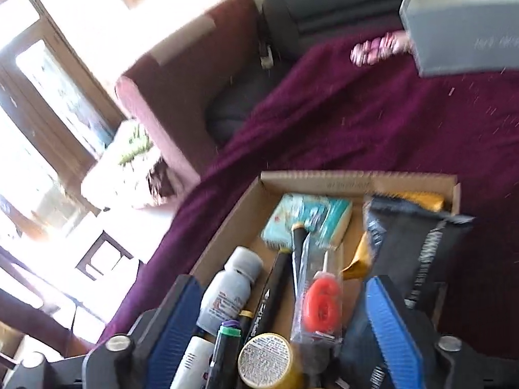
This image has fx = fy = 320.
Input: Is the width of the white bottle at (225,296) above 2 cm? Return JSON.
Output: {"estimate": true}
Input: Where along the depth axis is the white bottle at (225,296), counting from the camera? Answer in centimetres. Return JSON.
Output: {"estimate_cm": 24.6}
